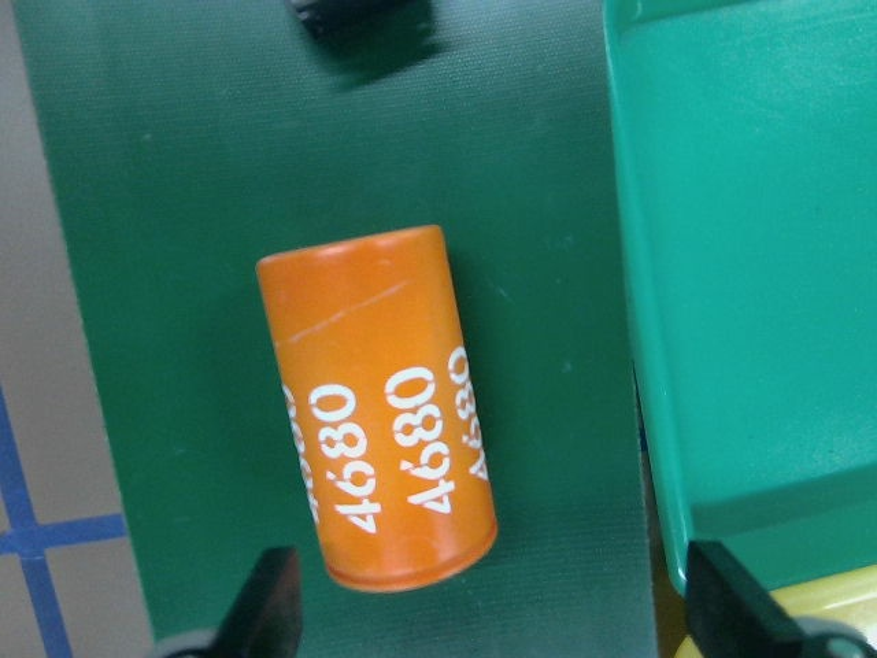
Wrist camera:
### The orange cylinder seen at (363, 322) - right of the hand or not? (Y/N)
N

### Gripper vs the orange cylinder in the camera picture: move up or move down to point straight at it?
up

